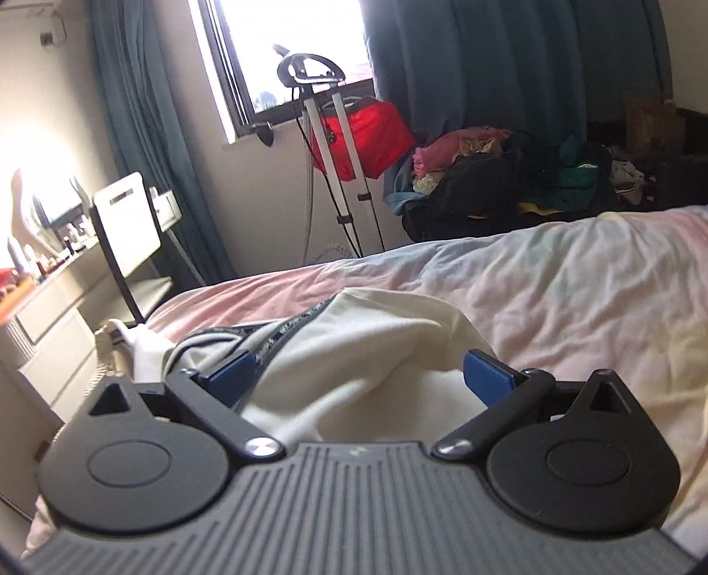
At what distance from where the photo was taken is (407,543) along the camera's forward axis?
0.035m

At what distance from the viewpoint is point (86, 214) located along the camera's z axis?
124.4 centimetres

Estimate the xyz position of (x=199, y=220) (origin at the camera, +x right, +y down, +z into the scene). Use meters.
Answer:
(-0.917, -0.318, 1.695)

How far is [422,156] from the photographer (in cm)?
117.8

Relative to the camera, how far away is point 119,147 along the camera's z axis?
147.9 cm

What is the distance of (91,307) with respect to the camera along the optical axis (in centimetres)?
106.0

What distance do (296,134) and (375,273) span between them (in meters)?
1.231

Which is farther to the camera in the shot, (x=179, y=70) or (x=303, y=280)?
(x=179, y=70)

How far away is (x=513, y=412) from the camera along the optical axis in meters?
0.069

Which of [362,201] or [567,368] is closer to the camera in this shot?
[567,368]

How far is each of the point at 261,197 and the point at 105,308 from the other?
100.5cm

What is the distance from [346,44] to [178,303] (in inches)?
55.39

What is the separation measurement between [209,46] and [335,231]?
1291mm

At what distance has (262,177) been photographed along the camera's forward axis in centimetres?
160.7

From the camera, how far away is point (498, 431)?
6.2 cm

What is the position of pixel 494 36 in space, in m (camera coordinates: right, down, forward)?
(0.575, -1.026, 1.045)

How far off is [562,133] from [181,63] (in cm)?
197.8

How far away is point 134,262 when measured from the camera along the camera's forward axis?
1122 mm

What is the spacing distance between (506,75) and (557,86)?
253 millimetres

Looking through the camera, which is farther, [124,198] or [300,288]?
[124,198]

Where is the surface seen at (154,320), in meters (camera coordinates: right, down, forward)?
(-0.390, 0.085, 0.532)

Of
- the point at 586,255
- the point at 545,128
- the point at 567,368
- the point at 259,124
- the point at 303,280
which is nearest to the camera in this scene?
the point at 567,368

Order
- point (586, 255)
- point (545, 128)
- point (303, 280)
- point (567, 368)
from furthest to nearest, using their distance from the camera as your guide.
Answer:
point (545, 128)
point (303, 280)
point (586, 255)
point (567, 368)
